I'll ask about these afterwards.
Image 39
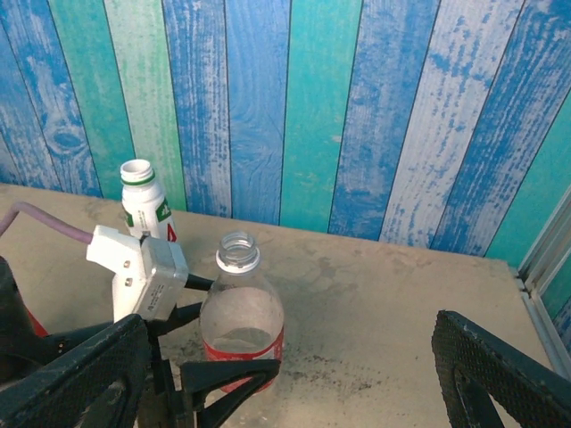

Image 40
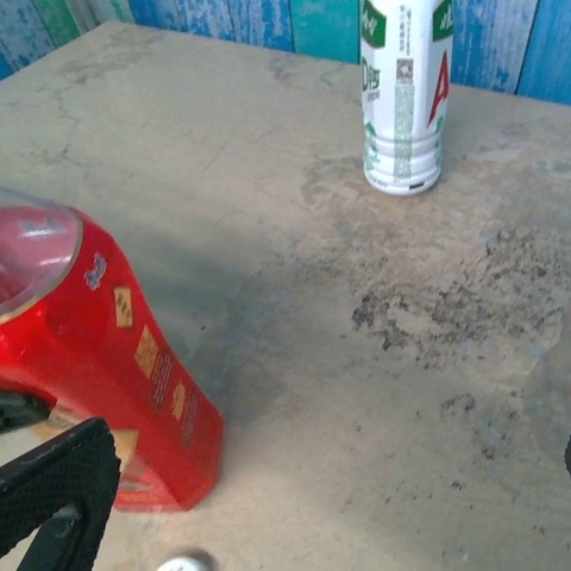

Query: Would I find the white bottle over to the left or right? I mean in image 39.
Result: Left
